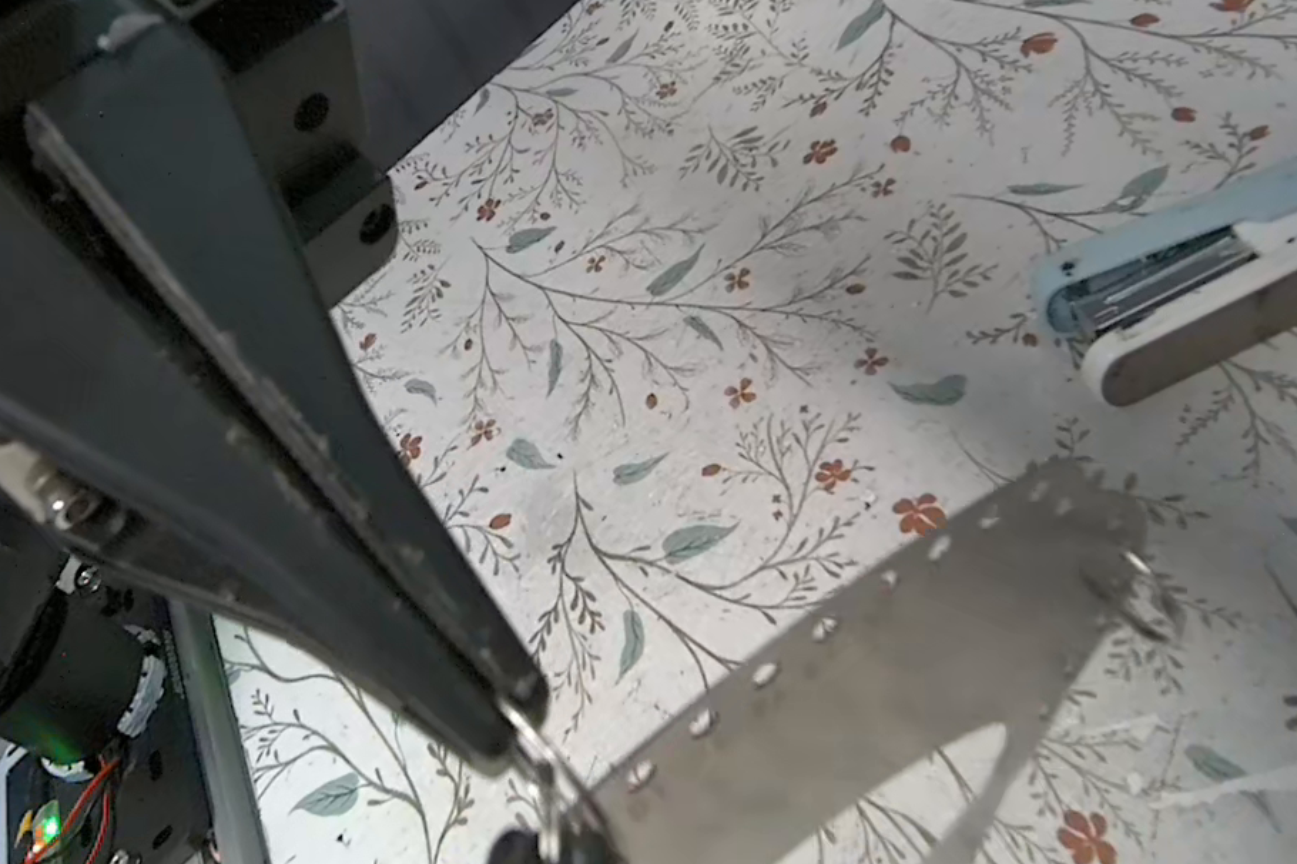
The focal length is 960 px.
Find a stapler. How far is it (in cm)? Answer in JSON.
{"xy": [1236, 275], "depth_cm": 30.0}
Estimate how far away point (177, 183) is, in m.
0.103
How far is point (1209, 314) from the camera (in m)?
0.299
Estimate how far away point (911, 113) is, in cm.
45.9
